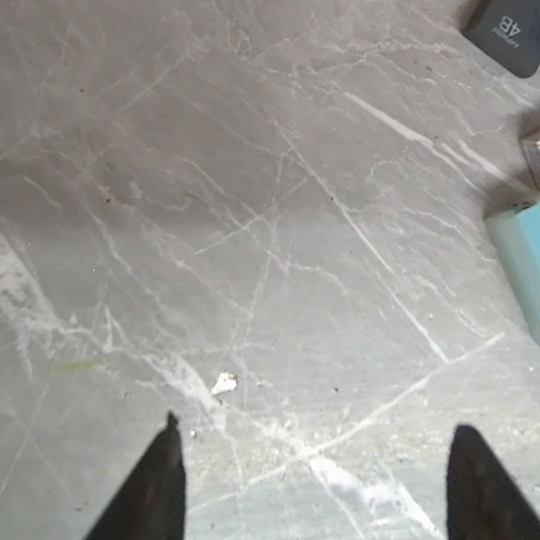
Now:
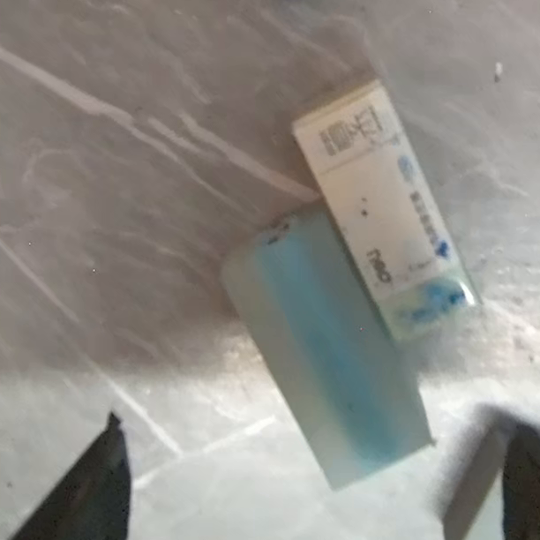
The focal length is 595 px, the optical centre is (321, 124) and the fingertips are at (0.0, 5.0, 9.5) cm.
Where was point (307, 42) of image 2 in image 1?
[526, 103]
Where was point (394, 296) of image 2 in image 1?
out of view
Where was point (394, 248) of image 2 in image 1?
out of view
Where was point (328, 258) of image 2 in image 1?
out of view
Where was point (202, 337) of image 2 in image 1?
[464, 279]
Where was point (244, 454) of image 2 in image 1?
[485, 360]
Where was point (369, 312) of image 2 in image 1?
out of view
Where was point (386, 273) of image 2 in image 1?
out of view
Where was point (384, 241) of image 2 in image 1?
out of view
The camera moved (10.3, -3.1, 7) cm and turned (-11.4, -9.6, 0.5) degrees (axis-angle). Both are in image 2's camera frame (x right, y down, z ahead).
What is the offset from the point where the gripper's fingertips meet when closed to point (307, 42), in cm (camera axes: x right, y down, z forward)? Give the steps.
Match in image 1: (526, 103)
Lens distortion: small
Without the rotation = (526, 103) rotated by (11.4, 9.6, -0.5) degrees = (653, -27)
Shift in x = 653 - 307 = 346 px
Pixels from centre = 653 - 321 = 332 px
Depth = (focal length * move right - pixels from centre * move ahead) / shift = (595 * 10.3 - 332 * 7) / 346 = (6128.5 - 2324) / 346 = 3804.5 / 346 = 11.0 cm
Right of the camera = (x - centre x) * depth / focal length = (307 - 321) * 11.0 / 595 = -0.3 cm
Down from the camera = (y - centre y) * depth / focal length = (42 - 124) * 11.0 / 595 = -1.5 cm
Offset = (right, down, depth) - fingertips = (-0.3, -1.5, 11.0) - (0.0, 5.0, 9.5) = (-0.3, -6.5, 1.5) cm
Would closing now pinch that exact spot? no
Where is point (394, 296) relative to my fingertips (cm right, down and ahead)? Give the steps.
Match in image 1: out of view, so can't triangulate
Estimated depth ~ 10.4 cm
Right of the camera ~ 1.3 cm
Down from the camera ~ 2.8 cm
Offset = (right, down, depth) - fingertips = (1.3, 2.8, 10.4) - (0.0, 5.0, 9.5) = (1.3, -2.2, 0.9) cm
Would closing now pinch that exact spot? no
